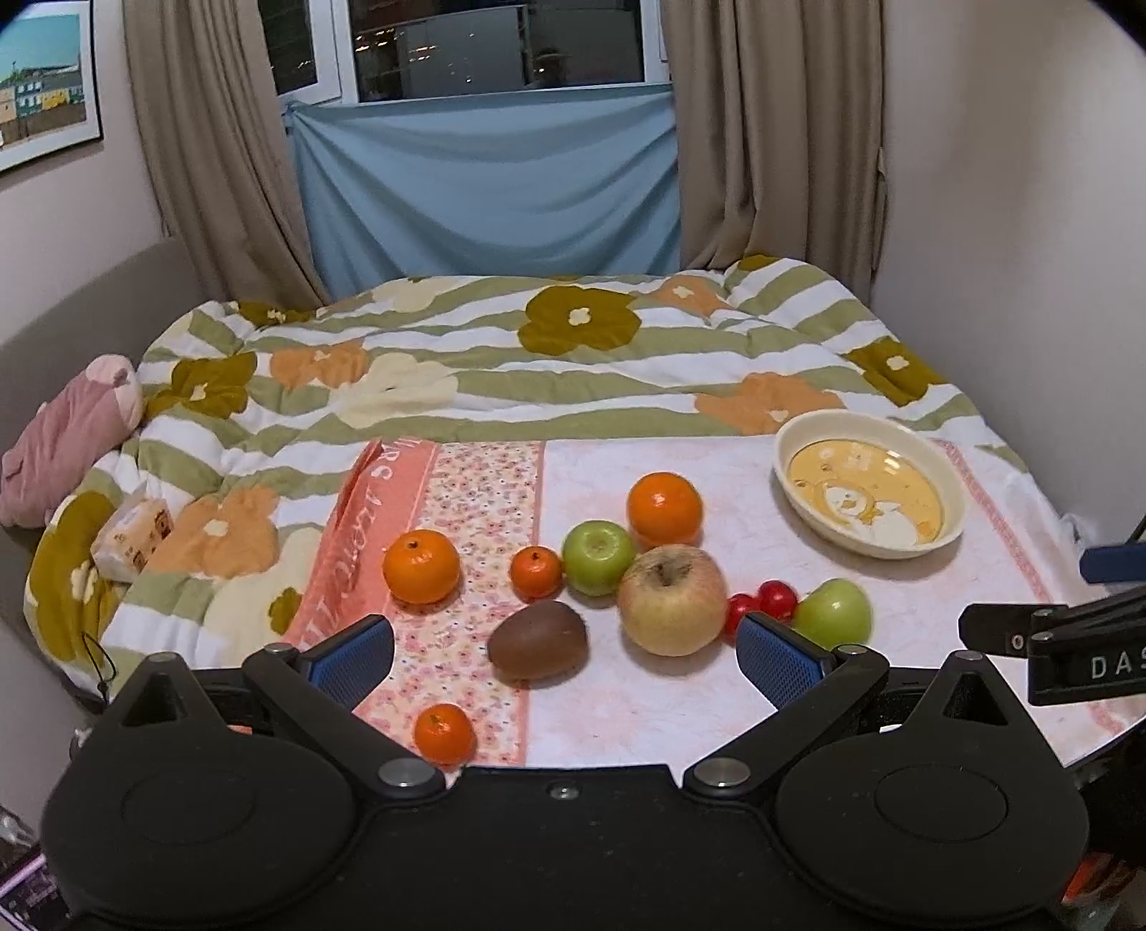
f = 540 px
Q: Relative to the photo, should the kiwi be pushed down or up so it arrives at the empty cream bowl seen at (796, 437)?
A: Up
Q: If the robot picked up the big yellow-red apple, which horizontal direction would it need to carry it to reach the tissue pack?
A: Left
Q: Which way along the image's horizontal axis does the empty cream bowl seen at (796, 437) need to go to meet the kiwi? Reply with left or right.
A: Left
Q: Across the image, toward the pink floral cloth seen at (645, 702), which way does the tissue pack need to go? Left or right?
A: Right
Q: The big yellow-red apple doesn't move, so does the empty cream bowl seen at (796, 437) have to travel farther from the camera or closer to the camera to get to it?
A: Closer
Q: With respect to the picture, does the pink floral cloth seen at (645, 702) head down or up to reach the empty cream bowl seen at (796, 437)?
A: Up
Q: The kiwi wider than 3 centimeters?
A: Yes
